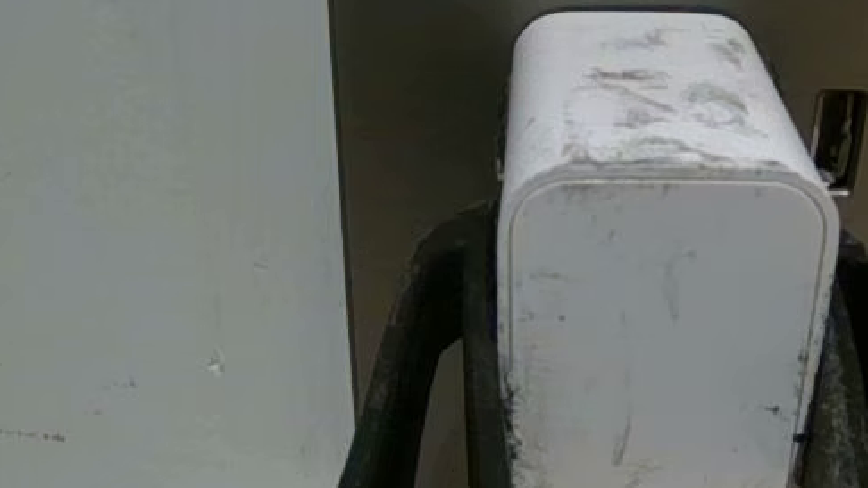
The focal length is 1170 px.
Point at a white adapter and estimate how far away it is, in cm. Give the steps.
Location: (670, 220)
Opposite edges: (499, 336), (820, 336)
Span in the image = 820 - 499 = 321 px
True span ≈ 2.9 cm
Distance = focal length × true span / span in the image = 1170 × 2.9 / 321 = 10.6 cm
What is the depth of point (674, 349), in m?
0.106
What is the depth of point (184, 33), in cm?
14.1
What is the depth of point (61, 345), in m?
0.161
